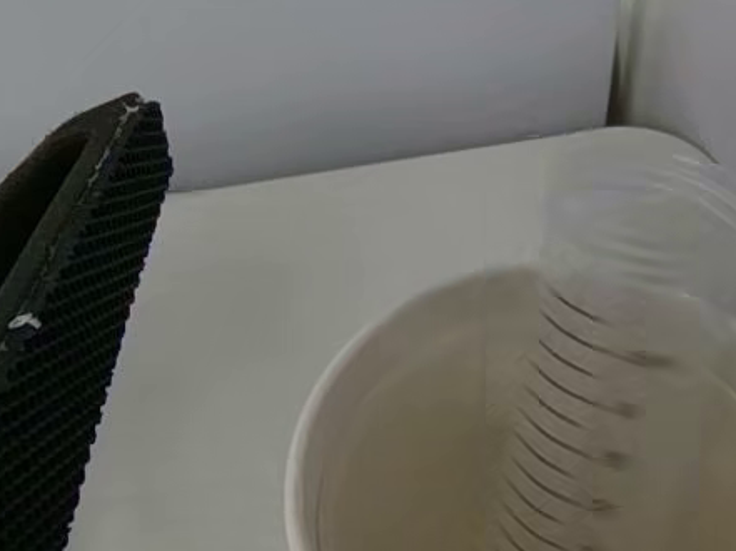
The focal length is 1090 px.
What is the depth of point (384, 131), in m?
0.355
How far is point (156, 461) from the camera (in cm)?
25.6
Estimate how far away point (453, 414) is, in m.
0.175
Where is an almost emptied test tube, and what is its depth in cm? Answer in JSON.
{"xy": [653, 219], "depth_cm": 31.0}
